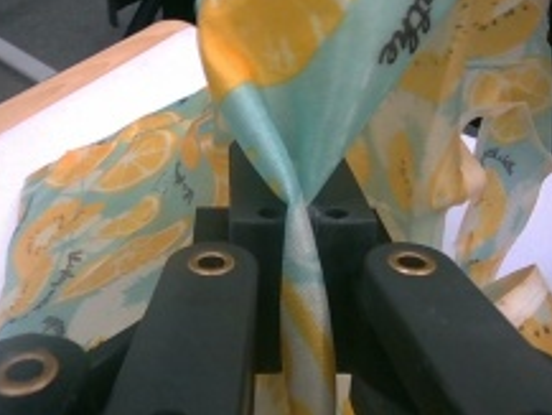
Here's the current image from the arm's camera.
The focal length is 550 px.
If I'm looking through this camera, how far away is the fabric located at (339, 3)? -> Around 90 millimeters
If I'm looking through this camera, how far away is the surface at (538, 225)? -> Around 386 millimeters
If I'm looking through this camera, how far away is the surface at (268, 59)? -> Around 95 millimeters
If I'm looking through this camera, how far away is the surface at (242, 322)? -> Around 65 millimeters
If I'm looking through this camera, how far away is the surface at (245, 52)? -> Around 96 millimeters
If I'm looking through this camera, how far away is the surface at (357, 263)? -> Around 84 millimeters
